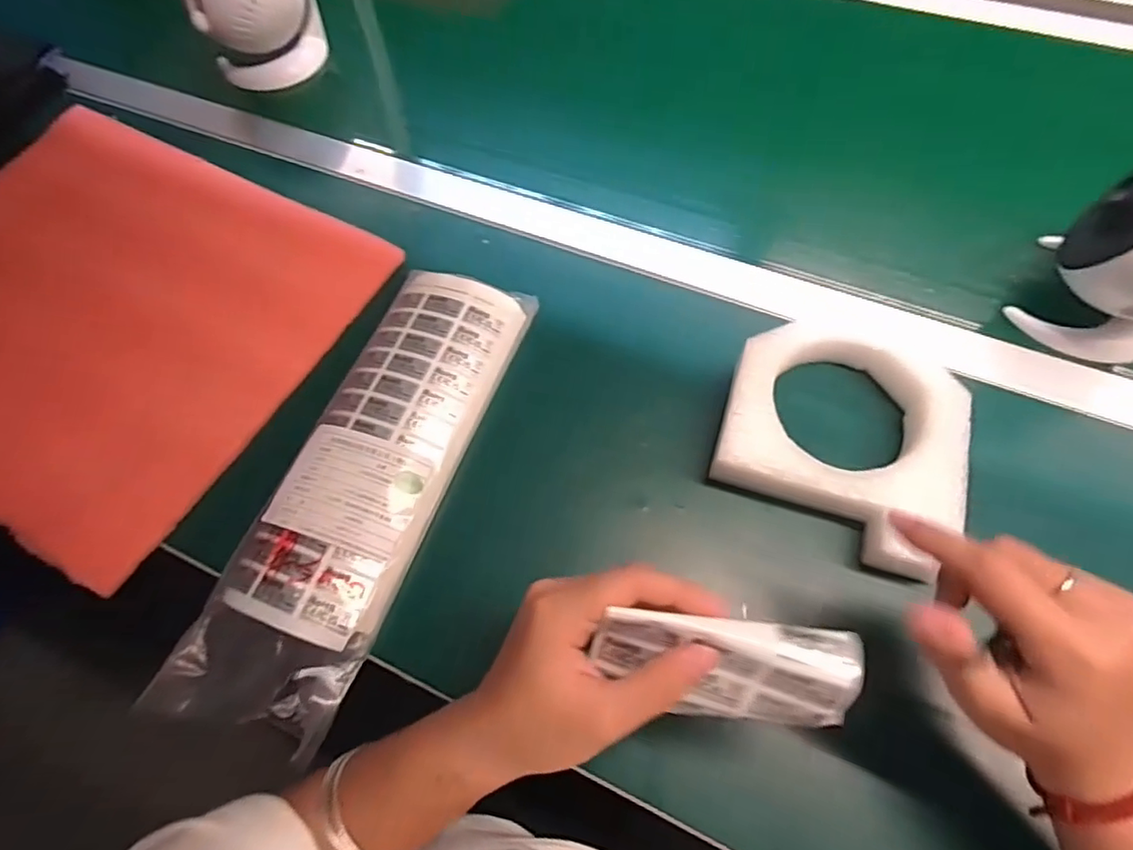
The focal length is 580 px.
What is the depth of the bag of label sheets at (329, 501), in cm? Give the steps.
Edge pixels: (504, 291), (228, 721)
Actual size ≈ 35.4 cm
Size in the image = √((504 - 228)² + (721 - 291)²) = 511 px
Distance = focal length · actual size / size in the image = 580 · 35.4 / 511 = 40.2 cm
